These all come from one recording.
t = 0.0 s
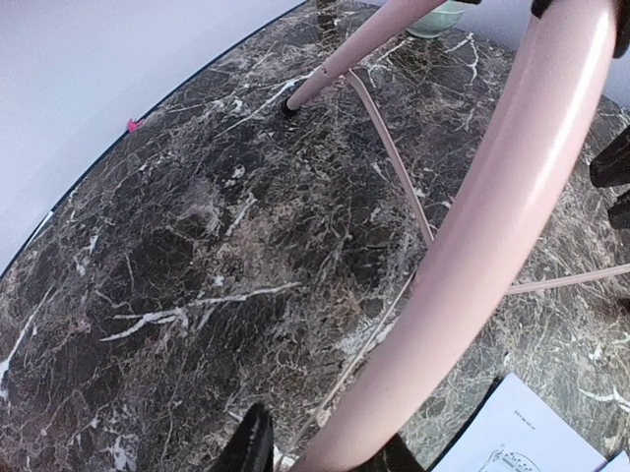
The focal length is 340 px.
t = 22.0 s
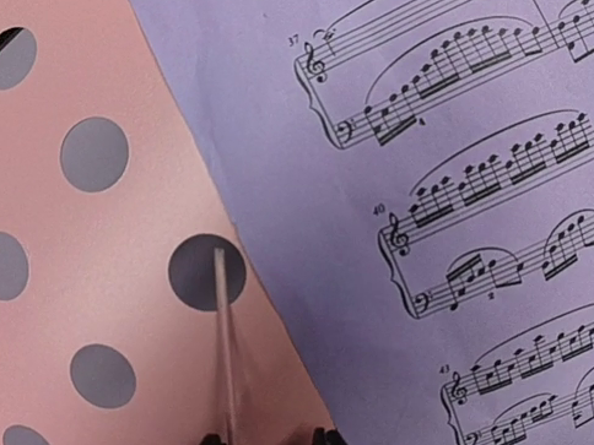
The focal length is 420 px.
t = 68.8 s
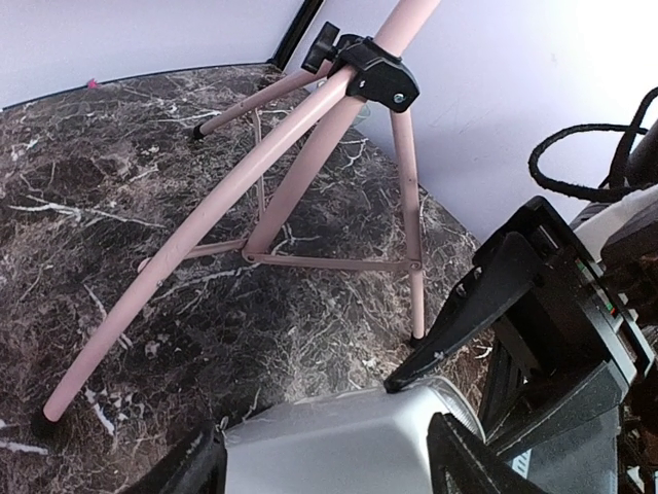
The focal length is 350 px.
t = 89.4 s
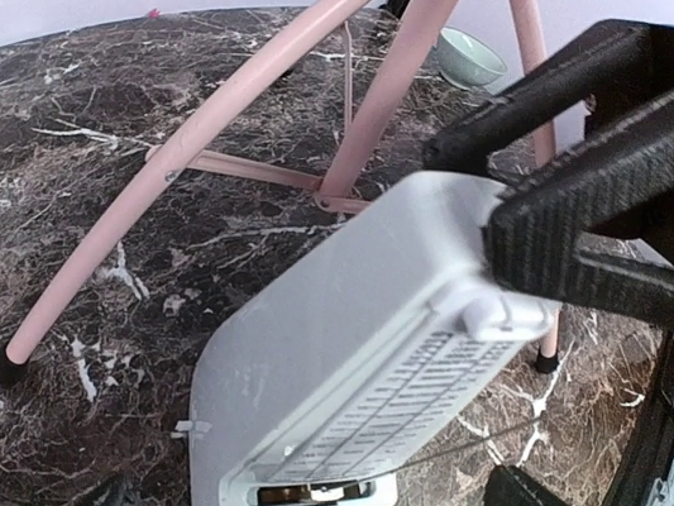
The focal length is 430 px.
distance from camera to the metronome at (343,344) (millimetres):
92
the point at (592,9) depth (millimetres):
540
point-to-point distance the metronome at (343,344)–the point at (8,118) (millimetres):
369
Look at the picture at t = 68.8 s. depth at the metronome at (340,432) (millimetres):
114
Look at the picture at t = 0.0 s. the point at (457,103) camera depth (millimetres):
348
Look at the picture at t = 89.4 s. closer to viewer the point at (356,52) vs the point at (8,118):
point at (8,118)
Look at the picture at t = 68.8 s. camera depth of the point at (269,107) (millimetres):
601
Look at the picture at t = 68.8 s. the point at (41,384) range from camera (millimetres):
192
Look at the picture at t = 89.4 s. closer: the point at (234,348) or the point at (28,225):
point at (234,348)
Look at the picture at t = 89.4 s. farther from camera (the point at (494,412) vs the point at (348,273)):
point at (494,412)
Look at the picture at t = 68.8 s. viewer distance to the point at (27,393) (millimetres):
182
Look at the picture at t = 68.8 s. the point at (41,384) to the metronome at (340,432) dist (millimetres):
232
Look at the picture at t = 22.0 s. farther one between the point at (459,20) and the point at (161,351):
point at (161,351)
